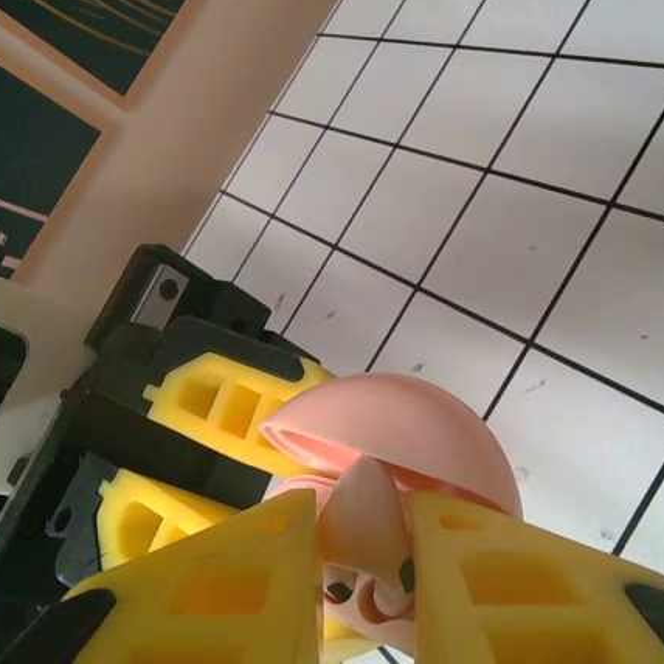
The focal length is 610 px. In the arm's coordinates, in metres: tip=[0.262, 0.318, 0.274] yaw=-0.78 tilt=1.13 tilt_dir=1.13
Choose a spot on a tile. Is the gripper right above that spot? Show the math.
Tile: at (512, 249)
Spot straight below the gripper: (365, 524)
Error right in the image: about -0.050 m, after correcting for the viewing angle (in raw pixels, the point is right of the landing spot)
Error up in the image: about 0.224 m
Image right, in the arm's axes = (cos(yaw), sin(yaw)) = (cos(-0.78), sin(-0.78)) = (0.711, -0.703)
Image up, in the arm's axes = (-sin(yaw), cos(yaw)) = (0.703, 0.711)
Move = error right * image right + error up * image up = -0.050 * (0.711, -0.703) + 0.224 * (0.703, 0.711) = (0.122, 0.194) m
New position = tip + move = (0.262, 0.318) + (0.122, 0.194) = (0.384, 0.512) m
Length of the move = sqrt(0.122^2 + 0.194^2) = 0.229 m
Lined up (within 0.02 m)? 0.229 >= 0.02, so no
